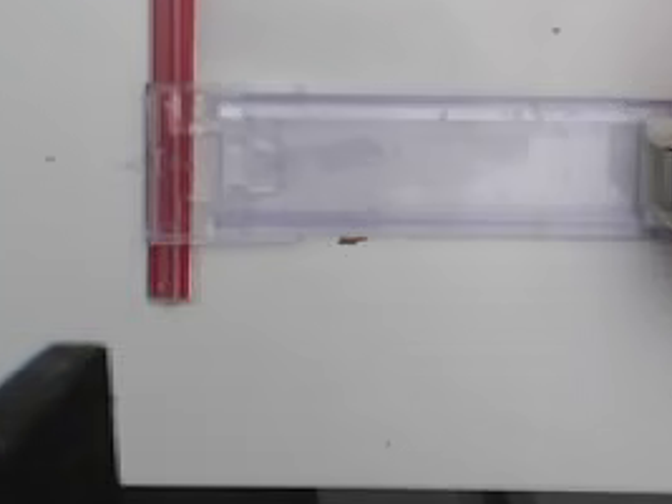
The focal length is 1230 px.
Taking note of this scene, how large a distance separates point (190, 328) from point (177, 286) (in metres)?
0.012

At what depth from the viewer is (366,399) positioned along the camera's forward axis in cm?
31.4

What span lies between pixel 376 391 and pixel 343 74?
8.0 cm

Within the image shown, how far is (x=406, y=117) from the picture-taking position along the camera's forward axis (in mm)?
298

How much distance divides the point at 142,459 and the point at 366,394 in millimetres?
58

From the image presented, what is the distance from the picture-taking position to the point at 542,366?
0.312m

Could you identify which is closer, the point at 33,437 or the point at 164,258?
the point at 33,437

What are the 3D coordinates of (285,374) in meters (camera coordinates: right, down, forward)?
(-0.012, 0.030, 0.312)

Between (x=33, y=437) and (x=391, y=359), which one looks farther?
(x=391, y=359)

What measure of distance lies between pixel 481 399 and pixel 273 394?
5.2 centimetres

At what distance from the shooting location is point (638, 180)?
301mm

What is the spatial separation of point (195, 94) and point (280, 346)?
0.066 m

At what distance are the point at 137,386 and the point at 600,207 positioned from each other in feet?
0.403

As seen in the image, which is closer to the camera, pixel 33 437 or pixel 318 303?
pixel 33 437

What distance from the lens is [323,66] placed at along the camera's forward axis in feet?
0.971

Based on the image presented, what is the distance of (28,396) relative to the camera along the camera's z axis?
0.350 feet

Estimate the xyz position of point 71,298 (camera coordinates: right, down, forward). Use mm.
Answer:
(-64, 11, 308)

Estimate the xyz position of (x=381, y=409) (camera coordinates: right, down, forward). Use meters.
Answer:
(0.012, 0.039, 0.314)

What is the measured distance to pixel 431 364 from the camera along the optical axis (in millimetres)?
312

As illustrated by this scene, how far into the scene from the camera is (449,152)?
0.300 m

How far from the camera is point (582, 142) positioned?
0.982 feet
